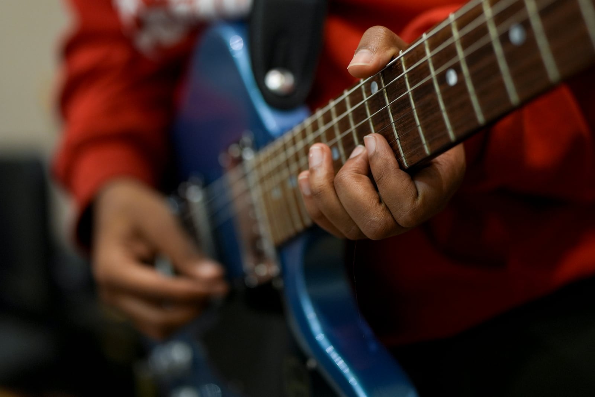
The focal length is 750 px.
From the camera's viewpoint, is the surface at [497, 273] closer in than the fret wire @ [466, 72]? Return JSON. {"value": false}
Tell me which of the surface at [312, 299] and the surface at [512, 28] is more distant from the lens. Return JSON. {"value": "surface at [312, 299]"}
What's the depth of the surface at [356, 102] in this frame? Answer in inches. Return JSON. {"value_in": 14.3}
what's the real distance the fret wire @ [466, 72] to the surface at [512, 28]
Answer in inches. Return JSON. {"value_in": 1.0}
